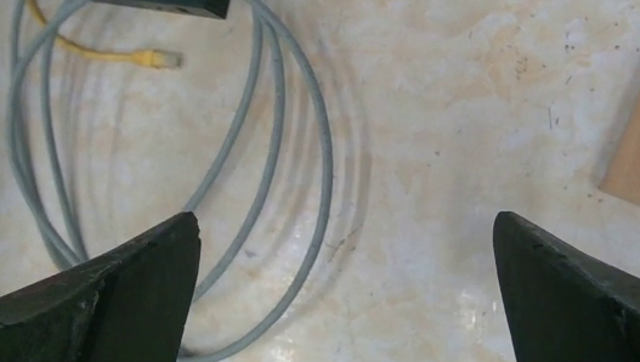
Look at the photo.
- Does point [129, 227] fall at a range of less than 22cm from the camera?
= no
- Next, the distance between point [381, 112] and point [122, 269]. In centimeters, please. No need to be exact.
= 24
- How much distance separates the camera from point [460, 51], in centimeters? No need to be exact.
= 30
